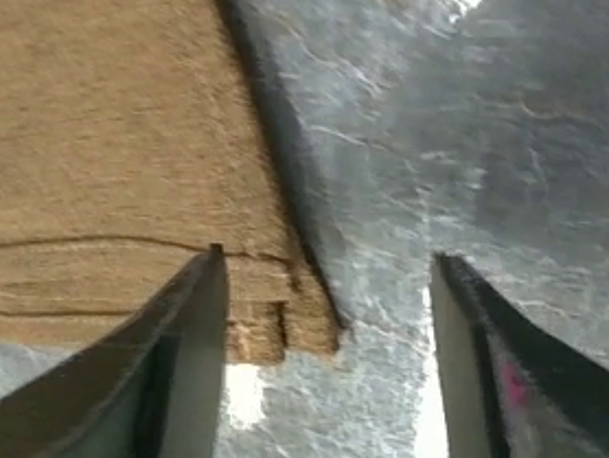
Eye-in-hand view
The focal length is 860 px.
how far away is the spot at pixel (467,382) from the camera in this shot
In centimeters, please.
Roughly 10.3 cm.
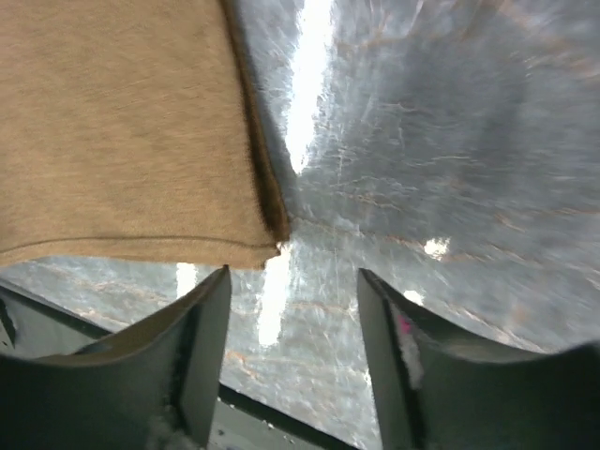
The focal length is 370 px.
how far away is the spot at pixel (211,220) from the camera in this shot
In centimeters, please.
Roughly 17.9 cm.
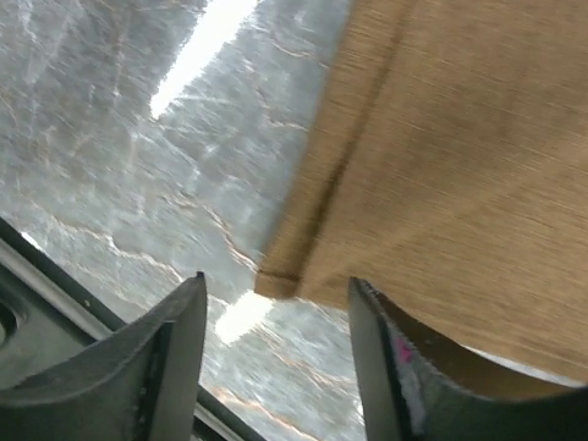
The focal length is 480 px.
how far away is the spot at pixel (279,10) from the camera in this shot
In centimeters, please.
Roughly 17.8 cm.
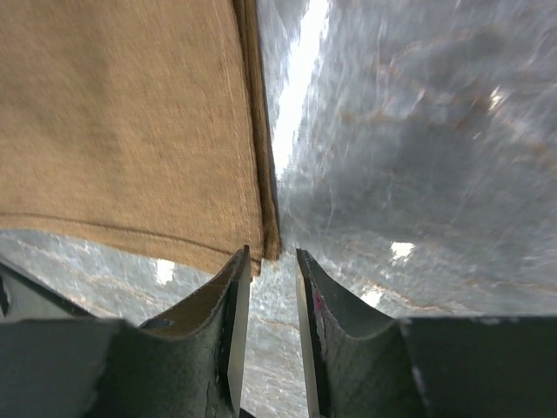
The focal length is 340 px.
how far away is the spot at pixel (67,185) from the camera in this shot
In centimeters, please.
Roughly 21.4 cm.
